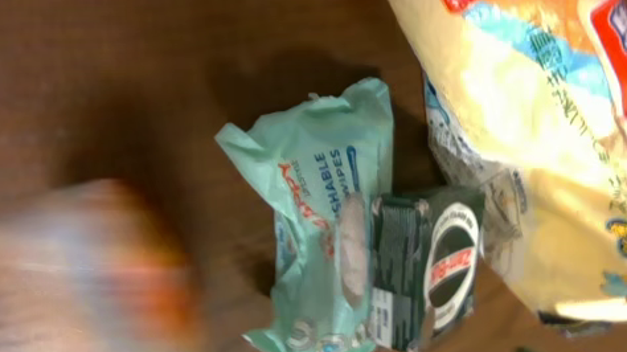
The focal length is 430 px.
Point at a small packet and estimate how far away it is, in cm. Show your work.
Location: (426, 224)
Opposite edges: (424, 345), (428, 192)
Apparent size = √((428 - 424)² + (345 - 192)²) = 153 px
True size ≈ 6.2 cm
Distance from the camera = focal length × true size / apparent size = 430 × 6.2 / 153 = 17.4 cm
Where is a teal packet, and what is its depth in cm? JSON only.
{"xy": [311, 156], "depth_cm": 16.3}
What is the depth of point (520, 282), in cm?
18.3
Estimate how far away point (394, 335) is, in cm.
17.3
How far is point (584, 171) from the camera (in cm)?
16.3
